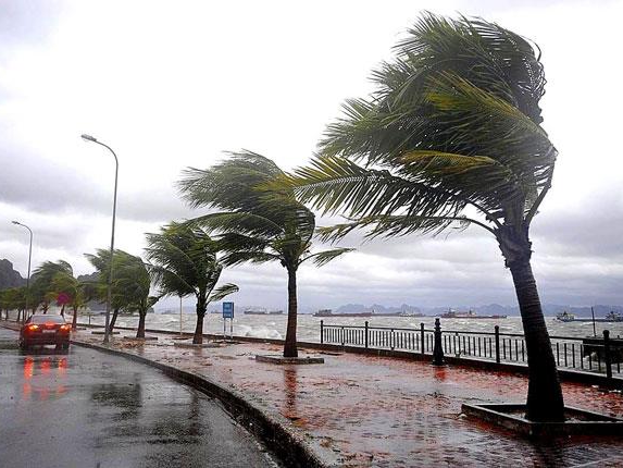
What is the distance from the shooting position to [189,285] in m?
25.9

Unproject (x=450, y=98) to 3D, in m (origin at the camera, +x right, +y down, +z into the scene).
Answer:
(1.64, -1.59, 6.81)

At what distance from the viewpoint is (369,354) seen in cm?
2040

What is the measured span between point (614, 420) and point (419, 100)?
4847 millimetres

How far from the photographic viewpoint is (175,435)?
7053 millimetres

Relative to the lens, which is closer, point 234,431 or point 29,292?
point 234,431

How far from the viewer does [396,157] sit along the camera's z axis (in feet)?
26.7

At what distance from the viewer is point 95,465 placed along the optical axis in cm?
558

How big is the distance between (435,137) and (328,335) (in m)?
20.6

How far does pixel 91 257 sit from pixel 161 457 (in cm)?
3581

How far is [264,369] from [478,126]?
966 cm

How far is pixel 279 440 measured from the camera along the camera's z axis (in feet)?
21.8

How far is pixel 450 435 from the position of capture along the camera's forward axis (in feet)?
22.5

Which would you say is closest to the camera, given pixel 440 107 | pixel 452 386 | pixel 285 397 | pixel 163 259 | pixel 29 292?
pixel 440 107

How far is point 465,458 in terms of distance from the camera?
5723mm

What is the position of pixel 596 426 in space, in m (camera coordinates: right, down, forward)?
(3.40, 2.29, 6.91)

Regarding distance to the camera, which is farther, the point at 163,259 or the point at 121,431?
the point at 163,259

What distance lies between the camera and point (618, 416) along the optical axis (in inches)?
321

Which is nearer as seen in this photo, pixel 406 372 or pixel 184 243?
pixel 406 372

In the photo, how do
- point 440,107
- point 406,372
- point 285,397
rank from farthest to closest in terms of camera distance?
point 406,372 > point 285,397 > point 440,107

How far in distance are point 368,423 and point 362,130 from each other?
4085mm

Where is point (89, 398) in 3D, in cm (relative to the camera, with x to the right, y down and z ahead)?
(-384, 285, 994)

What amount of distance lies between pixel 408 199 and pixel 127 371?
10.3 metres
